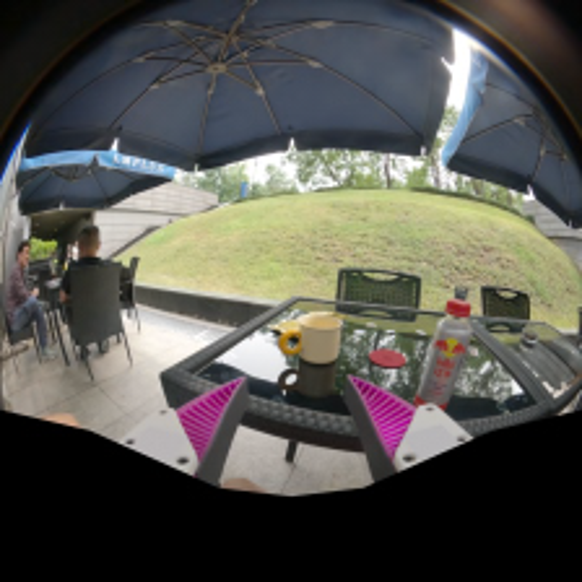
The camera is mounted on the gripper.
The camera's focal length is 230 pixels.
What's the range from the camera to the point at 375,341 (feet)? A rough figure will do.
roughly 2 feet
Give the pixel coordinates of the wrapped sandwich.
I don't see a wrapped sandwich.
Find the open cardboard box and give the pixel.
This image doesn't seem to have an open cardboard box in it.
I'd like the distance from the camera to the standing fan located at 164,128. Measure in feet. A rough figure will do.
I can't tell, because I don't see any standing fan.
